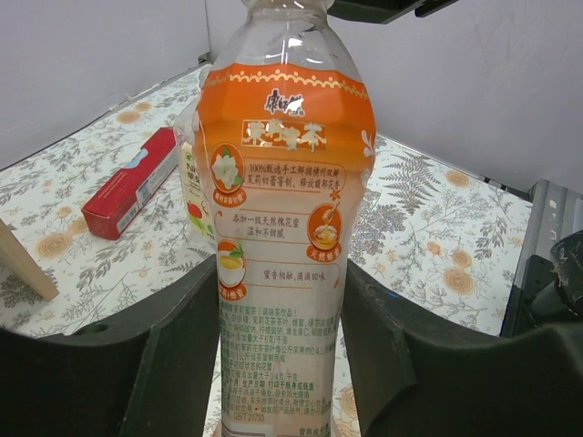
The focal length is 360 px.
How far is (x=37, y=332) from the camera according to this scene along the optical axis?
0.38 metres

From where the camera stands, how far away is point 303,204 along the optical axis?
0.10m

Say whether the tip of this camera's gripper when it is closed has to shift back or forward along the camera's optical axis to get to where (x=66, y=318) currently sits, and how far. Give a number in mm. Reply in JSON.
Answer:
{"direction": "forward", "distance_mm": 246}

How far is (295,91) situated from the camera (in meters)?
0.10

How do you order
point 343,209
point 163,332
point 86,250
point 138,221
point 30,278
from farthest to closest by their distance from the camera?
point 138,221, point 86,250, point 30,278, point 343,209, point 163,332

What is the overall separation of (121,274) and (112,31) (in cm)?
44.8

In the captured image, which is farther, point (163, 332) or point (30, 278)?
point (30, 278)

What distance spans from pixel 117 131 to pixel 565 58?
702 millimetres

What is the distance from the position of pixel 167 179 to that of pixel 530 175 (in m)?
0.62

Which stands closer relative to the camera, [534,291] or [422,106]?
[534,291]

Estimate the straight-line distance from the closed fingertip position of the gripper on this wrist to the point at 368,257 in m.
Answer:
0.36

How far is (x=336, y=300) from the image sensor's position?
0.12 m

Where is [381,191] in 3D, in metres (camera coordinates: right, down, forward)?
(0.155, -0.048, 0.573)

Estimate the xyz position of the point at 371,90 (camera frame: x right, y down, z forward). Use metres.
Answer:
(0.166, -0.251, 0.681)

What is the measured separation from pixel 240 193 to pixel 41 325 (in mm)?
402

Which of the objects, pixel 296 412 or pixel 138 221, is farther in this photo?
pixel 138 221

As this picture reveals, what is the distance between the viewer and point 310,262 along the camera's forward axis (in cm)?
10.9

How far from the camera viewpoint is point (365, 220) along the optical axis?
52.9 centimetres

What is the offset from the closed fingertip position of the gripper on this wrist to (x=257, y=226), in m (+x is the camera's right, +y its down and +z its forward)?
(-0.007, -0.017, -0.044)

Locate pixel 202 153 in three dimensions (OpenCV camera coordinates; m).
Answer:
(-0.023, -0.020, 0.103)

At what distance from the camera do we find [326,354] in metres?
0.12

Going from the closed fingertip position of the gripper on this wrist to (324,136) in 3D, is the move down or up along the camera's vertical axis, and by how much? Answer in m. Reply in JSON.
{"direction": "up", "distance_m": 0.041}

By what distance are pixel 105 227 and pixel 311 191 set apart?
419 mm

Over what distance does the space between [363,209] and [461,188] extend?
7.40 inches

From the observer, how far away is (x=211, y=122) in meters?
0.10

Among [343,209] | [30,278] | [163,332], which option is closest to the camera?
[163,332]

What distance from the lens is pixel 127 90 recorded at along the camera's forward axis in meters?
0.70
